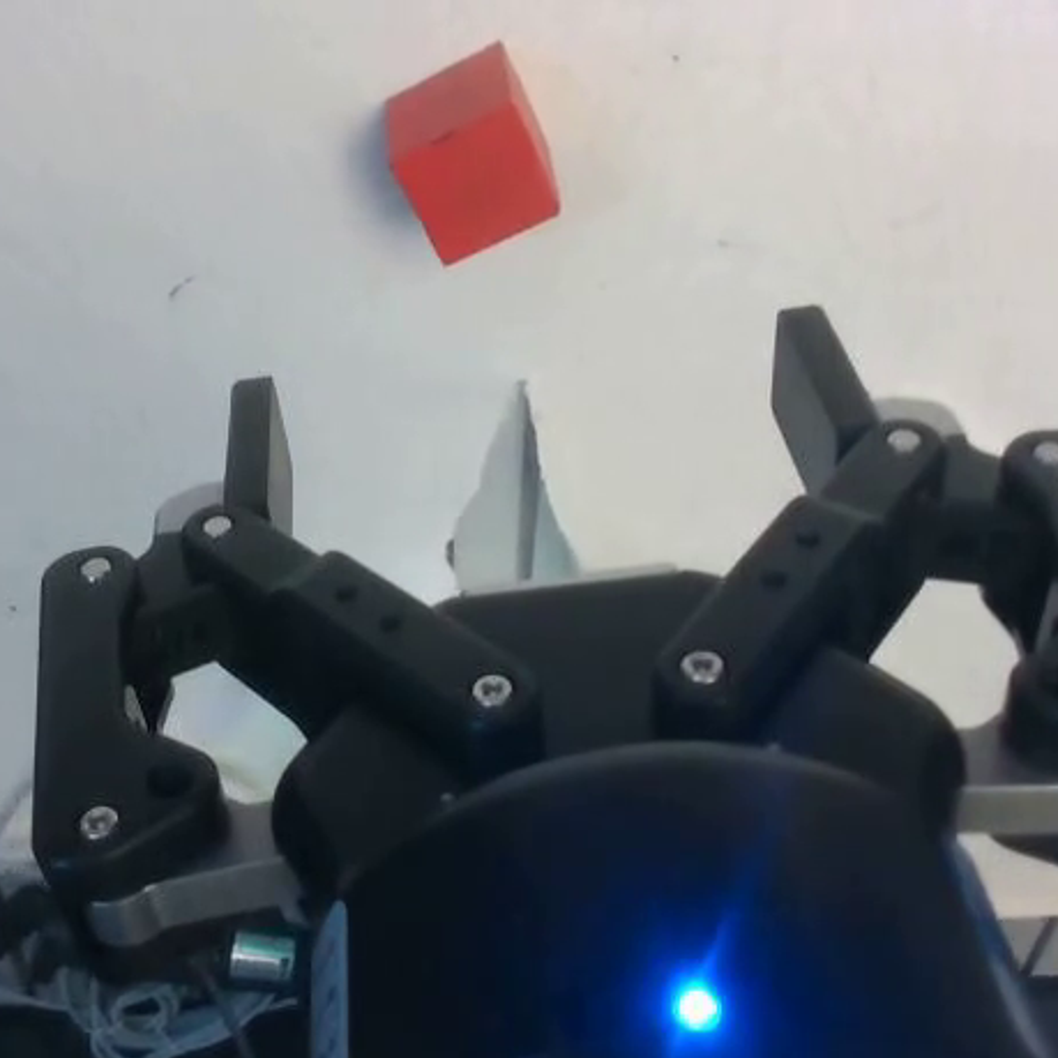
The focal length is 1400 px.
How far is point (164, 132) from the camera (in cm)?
55.1
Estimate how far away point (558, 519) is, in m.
0.67
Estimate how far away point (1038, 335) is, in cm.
60.8
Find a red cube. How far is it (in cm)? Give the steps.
Location: (471, 153)
Edge pixels: (429, 76), (510, 239)
Span in pixels = sqrt((510 - 429)**2 + (239 - 76)**2) = 182 px
Actual span ~ 6.9 cm
Distance from the camera = focal length * actual span / span in pixels = 1400 * 6.9 / 182 = 53.1 cm
